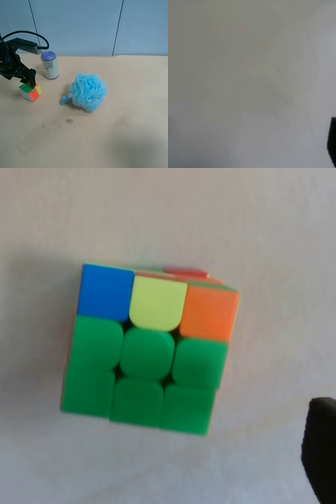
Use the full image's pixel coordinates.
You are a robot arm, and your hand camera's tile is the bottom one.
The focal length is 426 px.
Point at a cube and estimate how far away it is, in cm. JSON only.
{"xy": [147, 353], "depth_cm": 13.8}
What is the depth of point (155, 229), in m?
0.194
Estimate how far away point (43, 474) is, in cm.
21.9
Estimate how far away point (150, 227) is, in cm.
19.4
